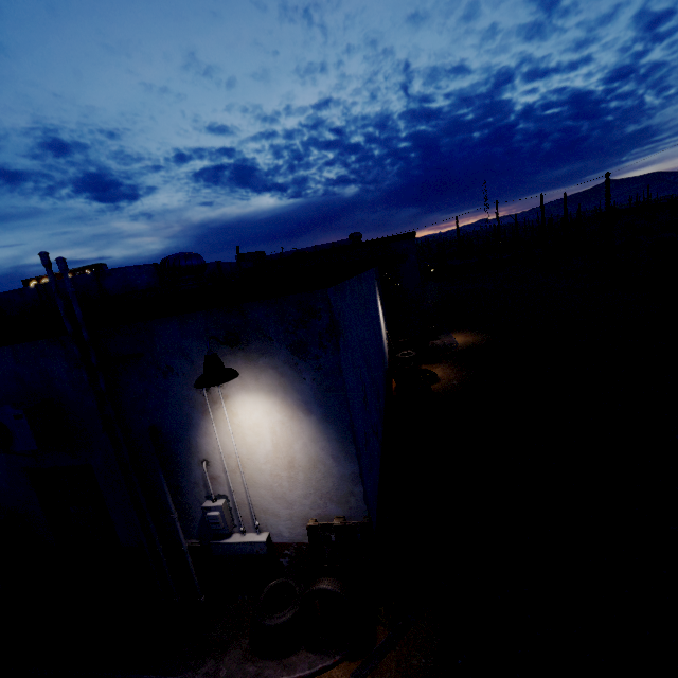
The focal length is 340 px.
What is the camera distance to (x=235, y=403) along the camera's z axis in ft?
13.4

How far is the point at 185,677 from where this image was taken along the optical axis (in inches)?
152

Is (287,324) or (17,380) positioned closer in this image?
(287,324)

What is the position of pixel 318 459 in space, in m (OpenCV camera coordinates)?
(-0.25, 1.45, 4.09)

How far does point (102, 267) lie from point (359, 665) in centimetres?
2126

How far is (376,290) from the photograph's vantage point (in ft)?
36.2

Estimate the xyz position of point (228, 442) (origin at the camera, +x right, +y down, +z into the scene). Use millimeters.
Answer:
(-1387, 1294, 4246)

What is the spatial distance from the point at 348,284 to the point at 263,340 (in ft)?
6.07

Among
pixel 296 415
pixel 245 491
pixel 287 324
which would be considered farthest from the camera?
pixel 245 491

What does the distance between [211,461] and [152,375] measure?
4.32ft

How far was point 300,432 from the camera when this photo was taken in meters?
4.05

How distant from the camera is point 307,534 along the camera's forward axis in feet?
13.7

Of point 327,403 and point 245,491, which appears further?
point 245,491

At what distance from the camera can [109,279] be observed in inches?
202

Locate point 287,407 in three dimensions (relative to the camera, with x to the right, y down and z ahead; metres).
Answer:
(-0.61, 0.81, 4.00)

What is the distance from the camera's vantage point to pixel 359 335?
5.60 m

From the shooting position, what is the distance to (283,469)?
4207mm

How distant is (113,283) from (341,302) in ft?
11.7

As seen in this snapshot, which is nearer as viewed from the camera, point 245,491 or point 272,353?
point 272,353

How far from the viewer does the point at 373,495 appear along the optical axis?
4637 mm

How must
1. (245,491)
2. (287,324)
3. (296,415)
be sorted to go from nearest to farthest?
(287,324) < (296,415) < (245,491)

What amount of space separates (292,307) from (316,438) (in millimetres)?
1571

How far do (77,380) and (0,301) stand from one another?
8.74 feet
